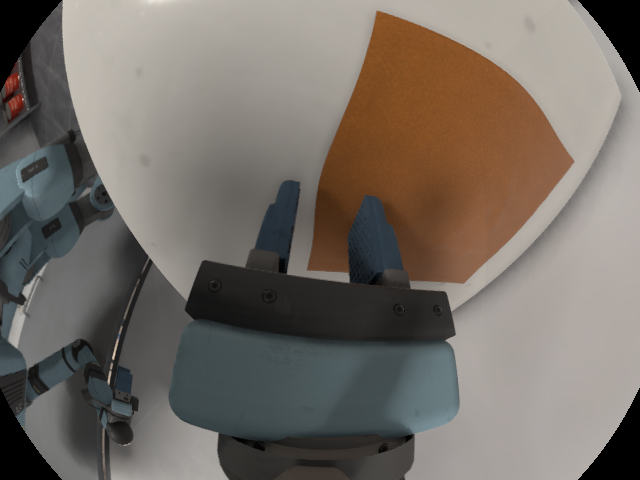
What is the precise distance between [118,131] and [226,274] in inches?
6.71

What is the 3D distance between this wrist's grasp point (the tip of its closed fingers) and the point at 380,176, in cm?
5.0

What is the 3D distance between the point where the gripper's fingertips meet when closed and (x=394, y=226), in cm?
8.1

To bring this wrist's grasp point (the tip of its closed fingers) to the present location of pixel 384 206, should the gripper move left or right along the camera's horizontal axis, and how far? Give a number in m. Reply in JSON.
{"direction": "right", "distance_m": 0.048}

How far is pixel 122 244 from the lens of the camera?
0.74 metres

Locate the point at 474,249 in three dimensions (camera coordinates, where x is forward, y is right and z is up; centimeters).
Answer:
(20.5, 18.3, -1.1)

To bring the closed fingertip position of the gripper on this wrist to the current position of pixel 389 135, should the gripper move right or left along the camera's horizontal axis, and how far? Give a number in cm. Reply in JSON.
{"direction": "right", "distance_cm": 4.0}

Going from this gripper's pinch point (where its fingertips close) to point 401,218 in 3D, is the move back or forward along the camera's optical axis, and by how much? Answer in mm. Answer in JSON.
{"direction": "forward", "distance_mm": 44}

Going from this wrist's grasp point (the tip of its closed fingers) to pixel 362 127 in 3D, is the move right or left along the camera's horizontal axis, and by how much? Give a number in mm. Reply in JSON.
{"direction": "right", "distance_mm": 22}

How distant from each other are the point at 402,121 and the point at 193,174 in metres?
0.15

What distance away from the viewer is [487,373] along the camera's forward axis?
232 millimetres

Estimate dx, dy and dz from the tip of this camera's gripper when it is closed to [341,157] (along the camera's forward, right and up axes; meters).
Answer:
(0.001, 0.010, 0.036)

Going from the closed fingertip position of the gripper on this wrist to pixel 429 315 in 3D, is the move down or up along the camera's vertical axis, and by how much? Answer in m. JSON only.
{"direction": "down", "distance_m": 0.045}

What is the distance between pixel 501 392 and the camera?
0.608 feet

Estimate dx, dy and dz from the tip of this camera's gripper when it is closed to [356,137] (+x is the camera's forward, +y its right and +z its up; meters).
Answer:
(-0.010, 0.018, 0.046)

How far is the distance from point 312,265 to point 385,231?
141 mm

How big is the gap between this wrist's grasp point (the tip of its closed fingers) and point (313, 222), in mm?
53

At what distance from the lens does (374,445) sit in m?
0.04

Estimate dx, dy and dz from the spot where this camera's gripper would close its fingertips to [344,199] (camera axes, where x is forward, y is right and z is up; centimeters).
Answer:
(3.0, 1.5, 1.4)

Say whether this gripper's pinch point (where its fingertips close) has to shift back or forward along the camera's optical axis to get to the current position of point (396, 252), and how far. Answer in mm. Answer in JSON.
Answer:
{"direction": "back", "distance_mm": 38}
